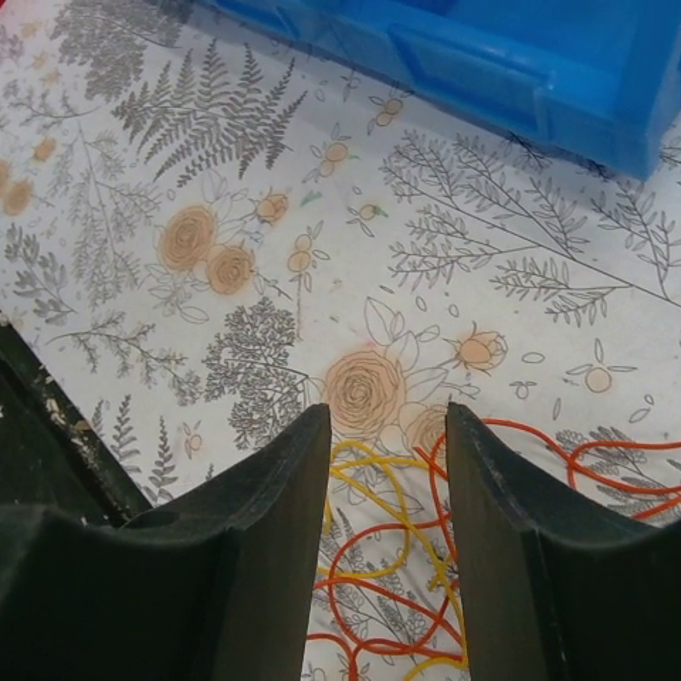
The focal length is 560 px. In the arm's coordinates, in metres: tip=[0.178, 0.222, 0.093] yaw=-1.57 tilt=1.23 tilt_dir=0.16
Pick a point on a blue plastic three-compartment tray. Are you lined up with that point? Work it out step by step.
Blue plastic three-compartment tray: at (588, 78)
Where the gripper would land if lowered straight down: (468, 455)
Offset right in the picture ≈ 0.061 m
Offset up in the picture ≈ 0.109 m
Picture right, in the arm's axes = (cos(yaw), sin(yaw)) = (cos(-1.57), sin(-1.57)) = (0.001, -1.000)
Picture up, in the arm's axes = (-sin(yaw), cos(yaw)) = (1.000, 0.001)
Move = offset right × picture right + offset up × picture up = 0.061 × (0.001, -1.000) + 0.109 × (1.000, 0.001) = (0.109, -0.061) m
Target = tip + move = (0.178, 0.222) + (0.109, -0.061) = (0.287, 0.161) m
Length of the move = √(0.109² + (-0.061)²) = 0.125 m
Lined up (within 0.02 m)? 0.125 ≥ 0.02, so no
